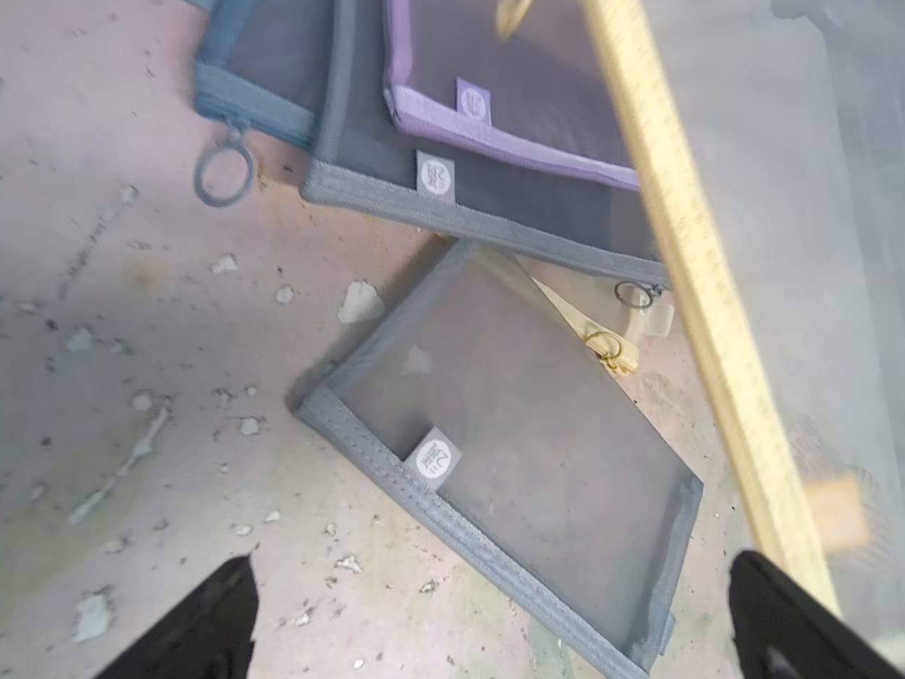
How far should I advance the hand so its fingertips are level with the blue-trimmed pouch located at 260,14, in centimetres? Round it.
17

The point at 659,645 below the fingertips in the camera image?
yes

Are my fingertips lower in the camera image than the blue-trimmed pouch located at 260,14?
yes

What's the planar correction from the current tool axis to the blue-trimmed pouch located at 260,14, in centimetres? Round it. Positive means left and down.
10, -9

